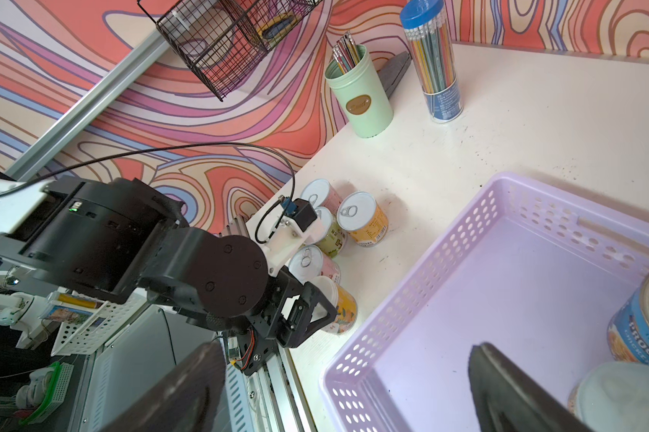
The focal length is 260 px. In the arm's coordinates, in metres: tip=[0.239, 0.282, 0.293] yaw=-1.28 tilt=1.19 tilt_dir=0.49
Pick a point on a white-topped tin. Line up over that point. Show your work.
White-topped tin: at (648, 400)
Going straight down, the gripper lands at: (459, 412)
Gap right in the image ≈ 0.139 m
Gap up in the image ≈ 0.001 m
Image right, in the arm's axes = (cos(yaw), sin(yaw)) = (cos(-1.28), sin(-1.28)) = (0.287, -0.958)
Image up, in the arm's axes = (-sin(yaw), cos(yaw)) = (0.958, 0.287)
Move = gap right × image right + gap up × image up = 0.139 × (0.287, -0.958) + 0.001 × (0.958, 0.287) = (0.041, -0.133) m
Target = tip + move = (0.239, 0.282) + (0.041, -0.133) = (0.280, 0.149) m
Distance to move = √(0.041² + (-0.133)²) = 0.139 m
Lined up to begin with (within 0.02 m)? 0.139 ≥ 0.02, so no
